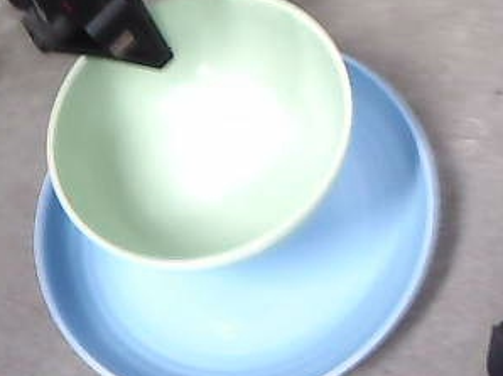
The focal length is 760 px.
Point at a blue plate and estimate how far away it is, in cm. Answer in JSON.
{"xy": [254, 333], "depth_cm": 36.3}
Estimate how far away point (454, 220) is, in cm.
37.1
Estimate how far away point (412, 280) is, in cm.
33.9
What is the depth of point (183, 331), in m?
0.37
